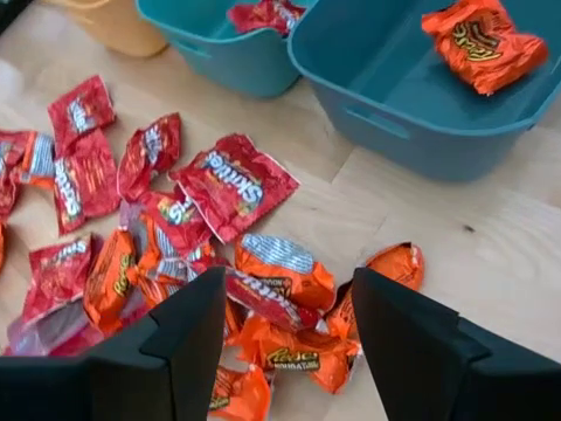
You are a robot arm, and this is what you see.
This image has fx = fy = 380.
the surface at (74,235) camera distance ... 0.33 m
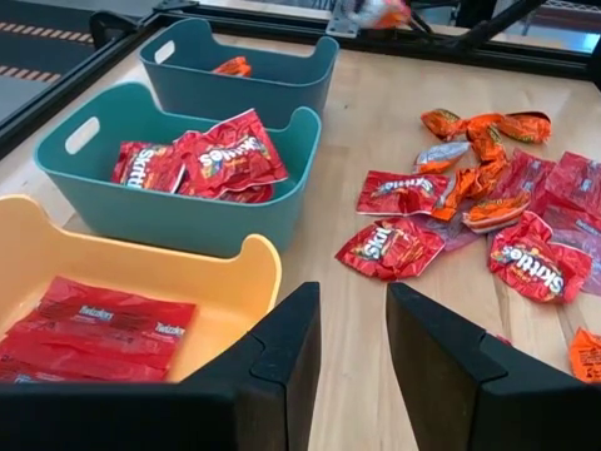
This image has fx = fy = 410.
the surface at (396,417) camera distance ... 0.25 m
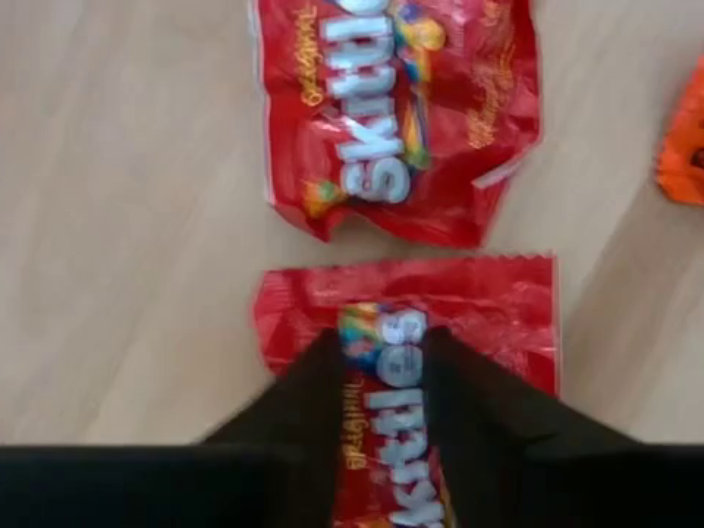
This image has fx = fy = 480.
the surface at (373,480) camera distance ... 0.09 m
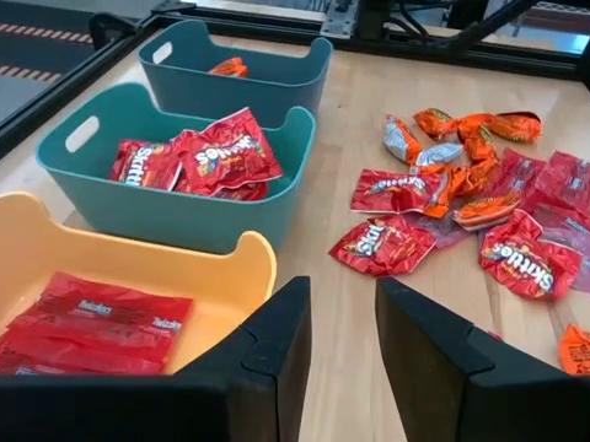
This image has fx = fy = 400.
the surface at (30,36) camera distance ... 2.50 m
